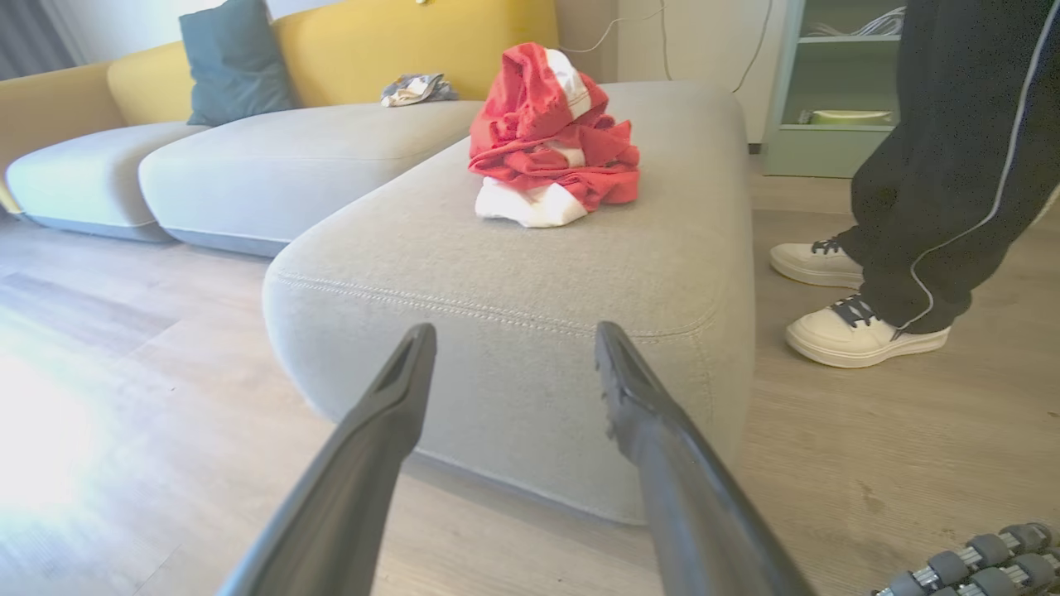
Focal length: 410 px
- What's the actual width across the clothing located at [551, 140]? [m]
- Somewhere near 0.184 m.
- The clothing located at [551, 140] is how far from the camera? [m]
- Close to 0.420 m.
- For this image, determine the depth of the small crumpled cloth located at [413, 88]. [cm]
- I'd say 111.7 cm.
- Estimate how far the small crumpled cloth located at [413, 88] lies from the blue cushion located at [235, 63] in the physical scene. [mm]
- Around 764 mm.
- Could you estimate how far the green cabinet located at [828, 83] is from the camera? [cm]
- It's roughly 136.5 cm from the lens.
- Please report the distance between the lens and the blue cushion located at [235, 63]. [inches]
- It's 53.6 in away.
